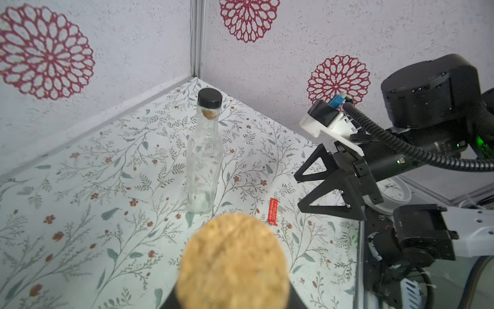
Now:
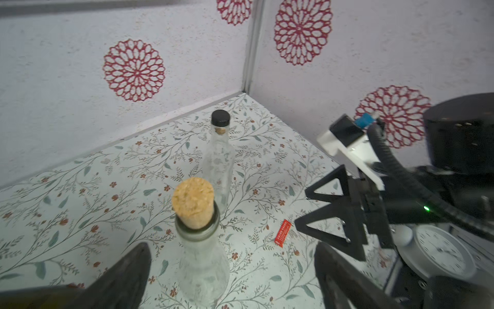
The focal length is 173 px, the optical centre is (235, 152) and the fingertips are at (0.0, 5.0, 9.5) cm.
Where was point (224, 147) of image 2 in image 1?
[212, 134]
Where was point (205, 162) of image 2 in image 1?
[190, 157]
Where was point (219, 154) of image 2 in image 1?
[208, 144]
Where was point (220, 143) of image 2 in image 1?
[208, 130]
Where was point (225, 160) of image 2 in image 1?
[216, 149]
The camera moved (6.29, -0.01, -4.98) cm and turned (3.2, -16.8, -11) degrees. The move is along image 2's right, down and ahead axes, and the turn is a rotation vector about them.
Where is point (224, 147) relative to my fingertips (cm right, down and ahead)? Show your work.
Same point in image 1: (212, 134)
Lens distortion: small
With the camera's turn undone = (212, 134) rotated by (-3.2, 16.8, 11) degrees = (266, 144)
Parallax in x = 266 − 224 = 42 px
Pixels from centre = 266 − 235 = 31 px
Depth = (focal length × move right − pixels from centre × move ahead) / parallax = (173 × 6.29 − 31 × (-4.98)) / 42 = (1088.17 − (-154.38)) / 42 = 1242.55 / 42 = 29.6 cm
Right of the camera = (x − centre x) × depth / focal length = (224 − 235) × 29.6 / 173 = -1.9 cm
Down from the camera = (y − centre y) × depth / focal length = (147 − 152) × 29.6 / 173 = -0.9 cm
Offset = (right, down, depth) − fingertips = (-1.9, -0.9, 29.6) − (0.0, 5.0, 9.5) = (-1.9, -5.9, 20.1) cm
Between the fingers? no
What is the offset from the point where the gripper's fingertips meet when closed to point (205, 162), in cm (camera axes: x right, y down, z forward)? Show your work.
Same point in image 1: (190, 157)
Lens distortion: small
With the camera's turn undone = (190, 157) rotated by (-3.2, 16.8, 11) degrees = (240, 163)
Parallax in x = 240 − 205 = 35 px
Pixels from centre = 240 − 235 = 5 px
Depth = (focal length × move right − pixels from centre × move ahead) / parallax = (173 × 6.29 − 5 × (-4.98)) / 35 = (1088.17 − (-24.9)) / 35 = 1113.07 / 35 = 31.8 cm
Right of the camera ≈ -5.4 cm
Down from the camera ≈ 1.7 cm
Offset = (right, down, depth) − fingertips = (-5.4, 1.7, 31.8) − (0.0, 5.0, 9.5) = (-5.4, -3.3, 22.3) cm
Between the fingers? no
